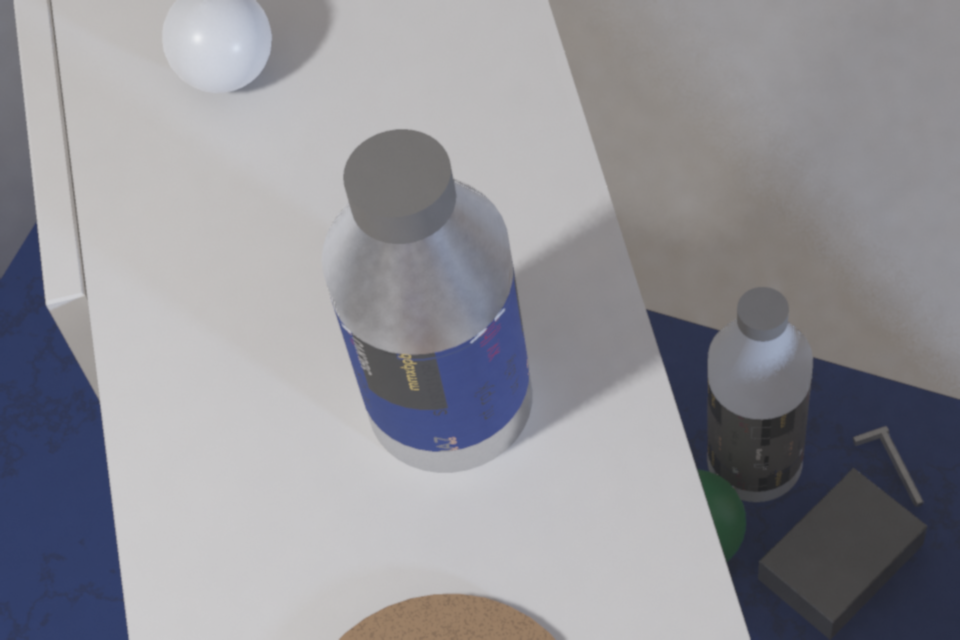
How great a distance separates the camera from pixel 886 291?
2.249m

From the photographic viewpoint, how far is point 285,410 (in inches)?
24.59

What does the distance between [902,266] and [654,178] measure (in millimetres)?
330

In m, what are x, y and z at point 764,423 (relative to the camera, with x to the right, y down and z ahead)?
(0.174, 0.063, 1.144)

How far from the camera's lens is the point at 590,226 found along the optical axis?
0.651 meters

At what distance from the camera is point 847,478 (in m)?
1.207

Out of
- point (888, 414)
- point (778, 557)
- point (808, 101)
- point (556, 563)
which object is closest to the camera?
point (556, 563)

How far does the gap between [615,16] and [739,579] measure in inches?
56.31

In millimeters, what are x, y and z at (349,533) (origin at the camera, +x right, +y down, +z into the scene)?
(-42, 68, 598)

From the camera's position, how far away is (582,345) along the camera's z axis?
0.626 m

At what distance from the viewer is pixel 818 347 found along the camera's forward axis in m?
2.218

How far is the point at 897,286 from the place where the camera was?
2252mm

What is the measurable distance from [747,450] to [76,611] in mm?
457

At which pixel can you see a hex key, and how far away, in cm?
(894,459), 123.7 cm

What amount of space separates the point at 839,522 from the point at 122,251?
654mm

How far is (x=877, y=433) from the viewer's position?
1.248 meters

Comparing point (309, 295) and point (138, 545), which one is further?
point (309, 295)

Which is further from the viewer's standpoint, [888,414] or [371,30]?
[888,414]
